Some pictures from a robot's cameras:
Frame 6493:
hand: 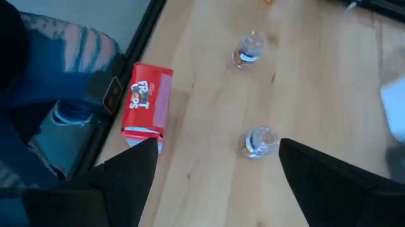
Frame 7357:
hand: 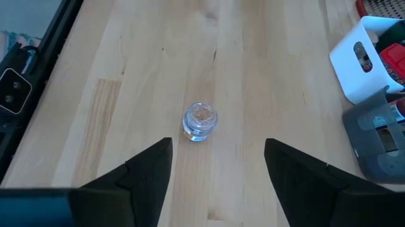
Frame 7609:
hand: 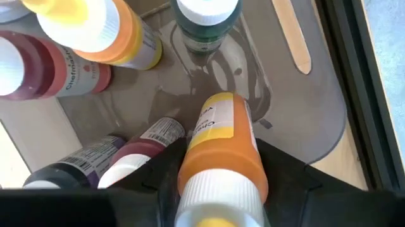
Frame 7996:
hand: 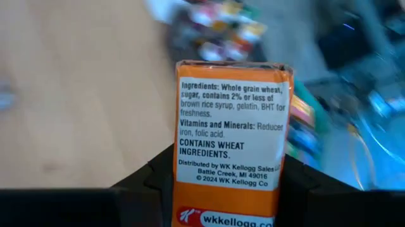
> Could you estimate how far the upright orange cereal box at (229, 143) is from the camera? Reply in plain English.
Judging by eye, the upright orange cereal box at (229, 143) is 6.7 cm from the camera.
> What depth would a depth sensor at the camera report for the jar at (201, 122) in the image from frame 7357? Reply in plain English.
In camera coordinates, the jar at (201, 122) in the image from frame 7357 has a depth of 24.1 cm.
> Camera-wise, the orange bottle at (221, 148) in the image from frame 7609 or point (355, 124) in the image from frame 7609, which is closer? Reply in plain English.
Of the orange bottle at (221, 148) in the image from frame 7609 and point (355, 124) in the image from frame 7609, nearest the camera position is the orange bottle at (221, 148) in the image from frame 7609.
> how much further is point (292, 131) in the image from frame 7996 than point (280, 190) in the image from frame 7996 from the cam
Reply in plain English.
The depth of point (292, 131) in the image from frame 7996 minus the depth of point (280, 190) in the image from frame 7996 comes out to 27.9 cm.
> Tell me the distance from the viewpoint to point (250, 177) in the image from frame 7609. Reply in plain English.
The scene depth at point (250, 177) in the image from frame 7609 is 7.1 cm.
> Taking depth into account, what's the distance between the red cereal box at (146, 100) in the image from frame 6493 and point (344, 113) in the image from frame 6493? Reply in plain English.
The red cereal box at (146, 100) in the image from frame 6493 and point (344, 113) in the image from frame 6493 sit about 37.9 cm from each other.
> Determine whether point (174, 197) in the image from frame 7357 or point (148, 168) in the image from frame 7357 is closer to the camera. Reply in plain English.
Of point (174, 197) in the image from frame 7357 and point (148, 168) in the image from frame 7357, the lower depth value goes to point (148, 168) in the image from frame 7357.
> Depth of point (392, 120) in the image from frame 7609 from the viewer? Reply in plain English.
The estimated depth of point (392, 120) in the image from frame 7609 from the camera is 17.3 cm.
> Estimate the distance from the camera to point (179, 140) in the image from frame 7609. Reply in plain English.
Looking through the camera, point (179, 140) in the image from frame 7609 is about 10.0 cm away.
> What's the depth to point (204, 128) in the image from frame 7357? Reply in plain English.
Point (204, 128) in the image from frame 7357 lies at roughly 24.2 cm from the camera.
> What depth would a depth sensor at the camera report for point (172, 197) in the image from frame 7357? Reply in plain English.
From the lens, point (172, 197) in the image from frame 7357 is about 25.5 cm away.
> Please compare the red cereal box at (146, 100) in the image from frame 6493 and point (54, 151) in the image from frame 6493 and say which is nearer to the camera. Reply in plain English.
Out of the red cereal box at (146, 100) in the image from frame 6493 and point (54, 151) in the image from frame 6493, closest to the camera is the red cereal box at (146, 100) in the image from frame 6493.
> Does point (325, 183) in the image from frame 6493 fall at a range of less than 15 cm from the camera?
yep
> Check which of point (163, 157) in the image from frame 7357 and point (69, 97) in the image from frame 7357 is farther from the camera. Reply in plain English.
Between point (163, 157) in the image from frame 7357 and point (69, 97) in the image from frame 7357, the greater distance from the camera belongs to point (69, 97) in the image from frame 7357.
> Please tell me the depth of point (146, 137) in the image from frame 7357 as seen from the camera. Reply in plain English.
Point (146, 137) in the image from frame 7357 has a depth from the camera of 27.8 cm.
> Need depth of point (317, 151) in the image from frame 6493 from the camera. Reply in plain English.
Along the camera's viewing axis, point (317, 151) in the image from frame 6493 is 8.7 cm out.
